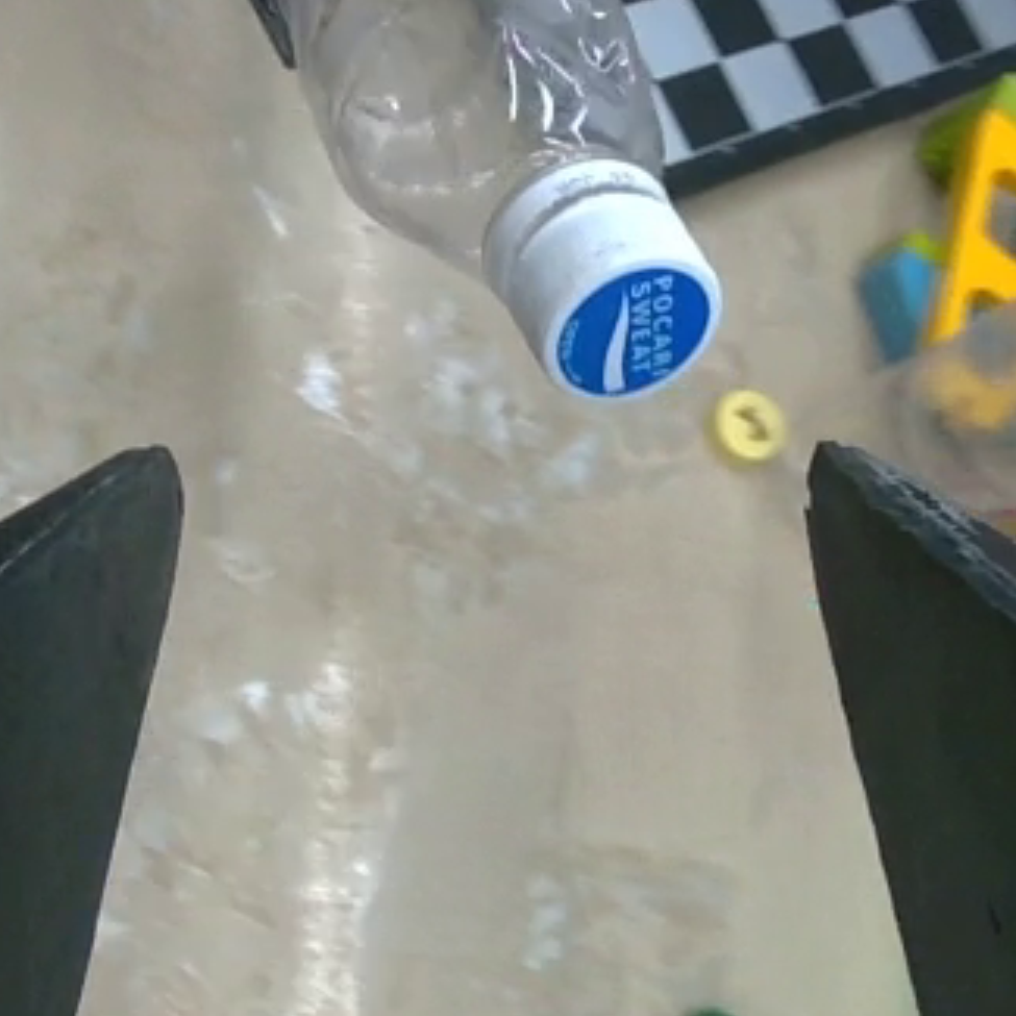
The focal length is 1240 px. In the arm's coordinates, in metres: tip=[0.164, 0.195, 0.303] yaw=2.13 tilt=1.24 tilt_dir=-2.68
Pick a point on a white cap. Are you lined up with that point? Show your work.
White cap: at (598, 270)
Going straight down, the gripper lands at: (257, 664)
Offset right in the picture ≈ 0.019 m
Offset up in the picture ≈ 0.034 m
Picture right, in the arm's axes = (cos(yaw), sin(yaw)) = (cos(2.13), sin(2.13)) = (-0.531, 0.848)
Picture up, in the arm's axes = (-sin(yaw), cos(yaw)) = (-0.848, -0.531)
Move = offset right × picture right + offset up × picture up = 0.019 × (-0.531, 0.848) + 0.034 × (-0.848, -0.531) = (-0.039, -0.002) m
New position = tip + move = (0.164, 0.195) + (-0.039, -0.002) = (0.125, 0.193) m
Distance to move = √((-0.039)² + (-0.002)²) = 0.039 m
Lined up (within 0.02 m)? 0.039 ≥ 0.02, so no
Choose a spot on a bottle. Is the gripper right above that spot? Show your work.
Bottle: at (461, 35)
Going straight down, the gripper lands at: (257, 664)
Offset right in the picture ≈ 0.003 m
Offset up in the picture ≈ 0.083 m
Picture right, in the arm's axes = (cos(yaw), sin(yaw)) = (cos(2.13), sin(2.13)) = (-0.531, 0.848)
Picture up, in the arm's axes = (-sin(yaw), cos(yaw)) = (-0.848, -0.531)
Move = offset right × picture right + offset up × picture up = 0.003 × (-0.531, 0.848) + 0.083 × (-0.848, -0.531) = (-0.072, -0.042) m
New position = tip + move = (0.164, 0.195) + (-0.072, -0.042) = (0.092, 0.153) m
Distance to move = √((-0.072)² + (-0.042)²) = 0.083 m
Lined up (within 0.02 m)? 0.083 ≥ 0.02, so no
